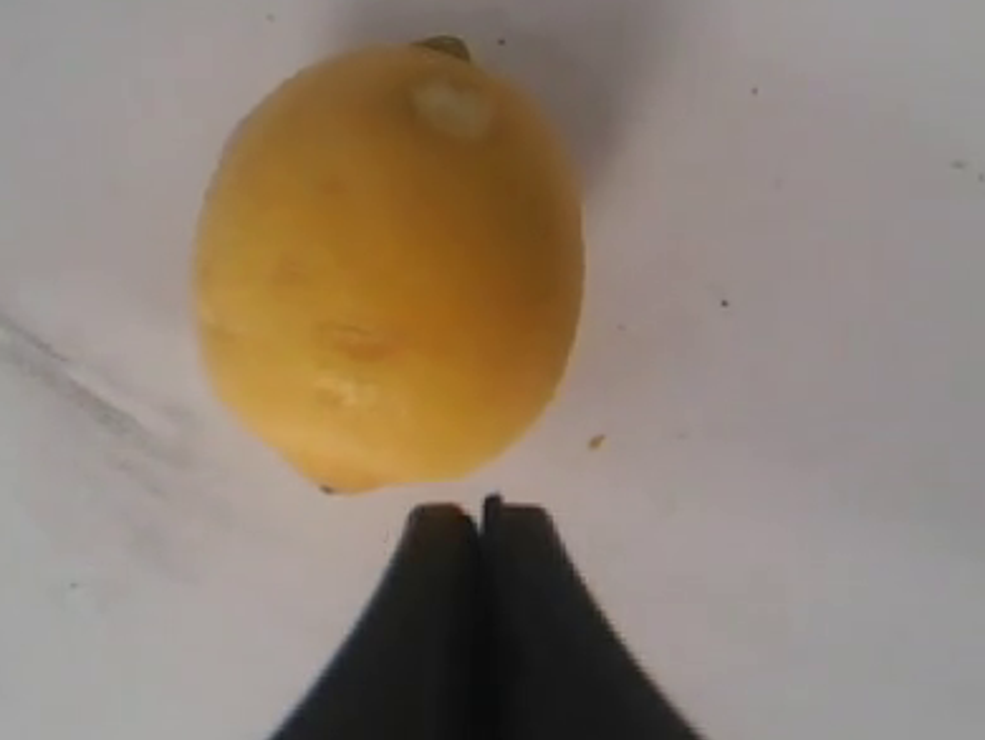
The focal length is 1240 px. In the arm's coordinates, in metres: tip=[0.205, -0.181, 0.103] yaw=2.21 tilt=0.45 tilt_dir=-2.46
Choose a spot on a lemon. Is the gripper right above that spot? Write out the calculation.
Lemon: pixel (392, 274)
Going straight down, the gripper lands at: (480, 501)
Offset right in the picture ~ -0.011 m
Offset up in the picture ~ 0.034 m
Picture right, in the arm's axes = (cos(yaw), sin(yaw)) = (cos(2.21), sin(2.21)) = (-0.597, 0.803)
Picture up, in the arm's axes = (-sin(yaw), cos(yaw)) = (-0.803, -0.597)
Move = offset right * picture right + offset up * picture up = -0.011 * (-0.597, 0.803) + 0.034 * (-0.803, -0.597) = (-0.021, -0.029) m
New position = tip + move = (0.205, -0.181) + (-0.021, -0.029) = (0.184, -0.210) m
Length of the move = sqrt((-0.021)**2 + (-0.029)**2) = 0.036 m
Lined up (within 0.02 m)? 0.036 >= 0.02, so no
